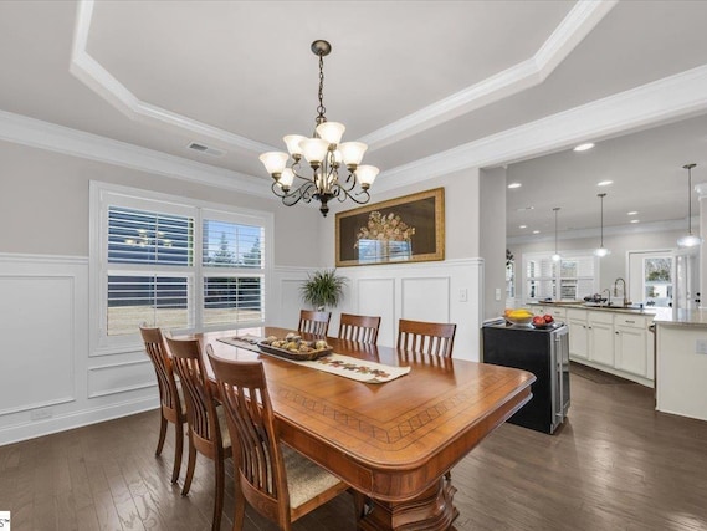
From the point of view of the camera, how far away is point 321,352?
2212 mm

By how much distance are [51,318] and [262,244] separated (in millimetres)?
2282

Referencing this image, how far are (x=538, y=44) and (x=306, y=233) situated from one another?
357 centimetres

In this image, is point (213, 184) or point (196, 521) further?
point (213, 184)

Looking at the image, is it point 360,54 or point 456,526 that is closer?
point 456,526

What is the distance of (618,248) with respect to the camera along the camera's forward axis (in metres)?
8.56

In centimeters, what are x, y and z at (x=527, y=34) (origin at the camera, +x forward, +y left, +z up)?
(201, -101, 135)

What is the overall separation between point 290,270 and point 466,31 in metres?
3.52

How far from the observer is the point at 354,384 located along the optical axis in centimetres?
166

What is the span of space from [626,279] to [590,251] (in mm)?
984

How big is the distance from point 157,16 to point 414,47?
4.83 feet

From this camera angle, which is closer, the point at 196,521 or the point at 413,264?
the point at 196,521

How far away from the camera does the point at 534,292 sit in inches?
391

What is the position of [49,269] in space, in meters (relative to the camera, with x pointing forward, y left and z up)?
(2.93, 2.67, -0.03)

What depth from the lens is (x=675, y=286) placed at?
303 inches

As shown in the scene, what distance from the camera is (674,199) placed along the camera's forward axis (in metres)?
5.79

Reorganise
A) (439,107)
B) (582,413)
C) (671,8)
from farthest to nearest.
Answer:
(582,413) > (439,107) > (671,8)

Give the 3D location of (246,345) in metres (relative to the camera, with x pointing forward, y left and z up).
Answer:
(2.64, 0.84, -0.62)

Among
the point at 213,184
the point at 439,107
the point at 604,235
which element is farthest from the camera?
the point at 604,235

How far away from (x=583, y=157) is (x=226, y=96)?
3.78 metres

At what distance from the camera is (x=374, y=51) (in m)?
2.14

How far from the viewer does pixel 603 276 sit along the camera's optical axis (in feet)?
28.6

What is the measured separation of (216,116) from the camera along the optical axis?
297cm
